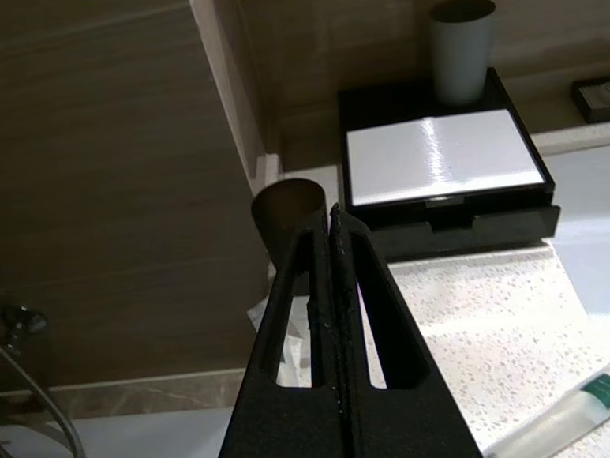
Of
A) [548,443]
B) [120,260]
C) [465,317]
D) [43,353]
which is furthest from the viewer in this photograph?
[43,353]

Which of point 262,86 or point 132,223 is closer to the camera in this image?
point 132,223

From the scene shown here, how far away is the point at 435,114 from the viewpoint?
0.66 meters

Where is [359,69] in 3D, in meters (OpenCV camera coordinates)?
(0.075, -0.222, 0.732)

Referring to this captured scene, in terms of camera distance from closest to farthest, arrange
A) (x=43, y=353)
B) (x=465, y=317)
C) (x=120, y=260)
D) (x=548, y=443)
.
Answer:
(x=548, y=443) → (x=465, y=317) → (x=120, y=260) → (x=43, y=353)

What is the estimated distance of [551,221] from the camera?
1.754ft

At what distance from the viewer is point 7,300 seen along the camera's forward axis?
68.8 cm

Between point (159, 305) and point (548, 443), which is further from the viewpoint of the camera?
point (159, 305)

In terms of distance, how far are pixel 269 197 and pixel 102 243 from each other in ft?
0.78

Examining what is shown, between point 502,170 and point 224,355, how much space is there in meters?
0.48

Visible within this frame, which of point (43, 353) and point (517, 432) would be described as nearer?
point (517, 432)

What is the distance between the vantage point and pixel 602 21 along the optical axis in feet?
2.29

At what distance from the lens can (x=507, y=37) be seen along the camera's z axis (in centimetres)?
70.8

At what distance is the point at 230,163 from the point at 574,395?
1.256ft

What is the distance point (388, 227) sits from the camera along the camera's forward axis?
54.7 cm

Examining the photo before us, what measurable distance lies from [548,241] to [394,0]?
0.36m

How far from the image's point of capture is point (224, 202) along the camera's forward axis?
1.881 ft

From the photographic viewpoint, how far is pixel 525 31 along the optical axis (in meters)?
0.70

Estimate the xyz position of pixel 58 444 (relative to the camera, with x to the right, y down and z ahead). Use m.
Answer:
(-0.373, 0.326, 0.738)

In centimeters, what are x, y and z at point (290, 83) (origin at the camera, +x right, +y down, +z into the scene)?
(-2.3, -20.7, 74.4)

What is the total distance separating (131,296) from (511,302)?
47.4 centimetres

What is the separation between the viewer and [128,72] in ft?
1.53

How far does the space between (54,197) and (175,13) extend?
0.857 ft
